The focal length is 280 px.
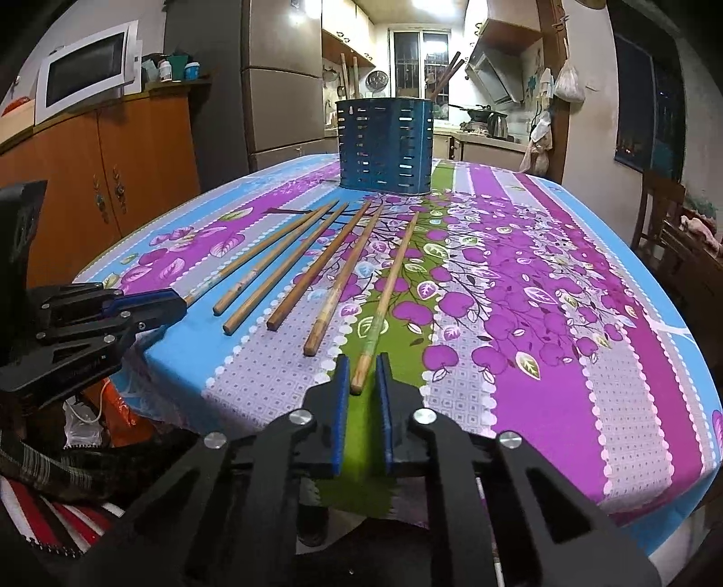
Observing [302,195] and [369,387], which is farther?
[302,195]

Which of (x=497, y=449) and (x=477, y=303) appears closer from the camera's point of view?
(x=497, y=449)

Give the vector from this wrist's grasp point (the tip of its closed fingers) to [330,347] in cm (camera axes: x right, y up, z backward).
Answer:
(-1.9, 1.1, -1.8)

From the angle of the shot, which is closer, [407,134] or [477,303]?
[477,303]

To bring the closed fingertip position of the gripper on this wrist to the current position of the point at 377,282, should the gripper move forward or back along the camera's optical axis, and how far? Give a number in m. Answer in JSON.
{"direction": "forward", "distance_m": 0.066}

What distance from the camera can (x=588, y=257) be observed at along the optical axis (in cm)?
23.1

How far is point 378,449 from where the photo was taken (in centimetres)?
10.0

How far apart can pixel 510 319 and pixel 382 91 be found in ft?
12.273

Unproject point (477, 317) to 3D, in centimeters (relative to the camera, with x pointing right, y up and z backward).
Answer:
(7.1, -1.2, -16.3)

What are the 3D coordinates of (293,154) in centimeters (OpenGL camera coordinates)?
(-30.5, 63.3, -107.5)

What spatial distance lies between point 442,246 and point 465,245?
0.080 ft

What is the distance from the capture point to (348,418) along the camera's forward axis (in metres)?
0.113

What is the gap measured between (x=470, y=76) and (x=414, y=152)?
3.408 meters

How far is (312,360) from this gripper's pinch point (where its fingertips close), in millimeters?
30

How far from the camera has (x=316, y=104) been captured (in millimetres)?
1123

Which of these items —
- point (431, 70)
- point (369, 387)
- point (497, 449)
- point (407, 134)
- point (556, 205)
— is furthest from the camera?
point (431, 70)

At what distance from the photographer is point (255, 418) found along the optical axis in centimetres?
11.0

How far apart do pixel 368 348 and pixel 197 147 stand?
4.121 feet

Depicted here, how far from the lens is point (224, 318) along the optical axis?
6.63 inches

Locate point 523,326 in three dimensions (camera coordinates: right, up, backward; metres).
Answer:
(0.101, -0.018, -0.154)

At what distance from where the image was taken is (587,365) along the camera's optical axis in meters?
0.122

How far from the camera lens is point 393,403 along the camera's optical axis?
88 mm

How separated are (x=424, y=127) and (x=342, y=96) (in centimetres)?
323.7

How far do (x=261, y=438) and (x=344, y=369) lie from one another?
5.0 centimetres

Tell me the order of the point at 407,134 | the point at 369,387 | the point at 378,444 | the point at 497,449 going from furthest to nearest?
the point at 407,134 > the point at 369,387 > the point at 378,444 > the point at 497,449

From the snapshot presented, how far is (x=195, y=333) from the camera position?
156mm

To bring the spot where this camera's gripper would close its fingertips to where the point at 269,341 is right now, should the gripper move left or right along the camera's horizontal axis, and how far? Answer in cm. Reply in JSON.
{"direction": "left", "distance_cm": 5.5}
